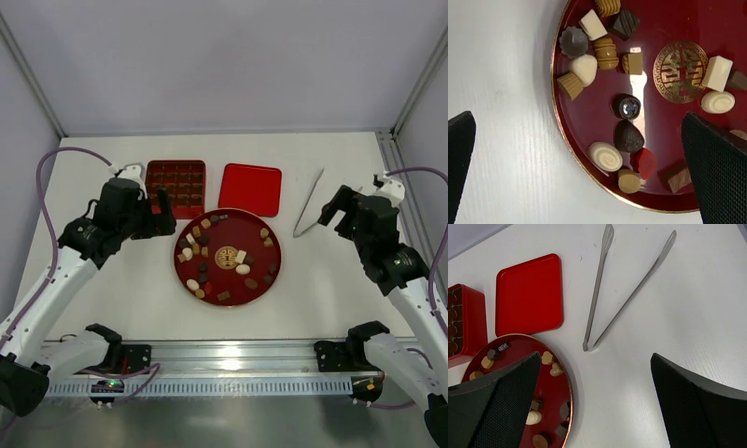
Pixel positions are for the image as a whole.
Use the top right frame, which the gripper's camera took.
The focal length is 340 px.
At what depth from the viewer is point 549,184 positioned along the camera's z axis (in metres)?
0.358

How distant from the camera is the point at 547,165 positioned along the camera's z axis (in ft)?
1.161

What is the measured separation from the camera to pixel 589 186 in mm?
371

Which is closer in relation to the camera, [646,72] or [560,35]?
[560,35]

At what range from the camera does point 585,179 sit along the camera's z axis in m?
0.368

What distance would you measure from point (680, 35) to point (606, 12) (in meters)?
0.097

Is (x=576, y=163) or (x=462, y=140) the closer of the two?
(x=462, y=140)

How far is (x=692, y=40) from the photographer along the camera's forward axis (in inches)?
14.79

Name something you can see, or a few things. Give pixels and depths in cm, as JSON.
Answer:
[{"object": "chocolate", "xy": [606, 51], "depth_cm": 33.5}]

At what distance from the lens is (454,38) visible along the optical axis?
30.8 centimetres

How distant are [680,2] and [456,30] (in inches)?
9.21

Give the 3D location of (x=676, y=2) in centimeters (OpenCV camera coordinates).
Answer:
(8.6, -11.9, 36.4)

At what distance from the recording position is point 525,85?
1.096 ft

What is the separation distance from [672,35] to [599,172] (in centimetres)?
16.6

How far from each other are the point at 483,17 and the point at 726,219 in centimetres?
27.9

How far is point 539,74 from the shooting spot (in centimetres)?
33.6

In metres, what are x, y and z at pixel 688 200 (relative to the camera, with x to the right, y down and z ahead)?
(0.101, 0.097, 0.391)

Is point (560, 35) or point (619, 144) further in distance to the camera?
point (619, 144)
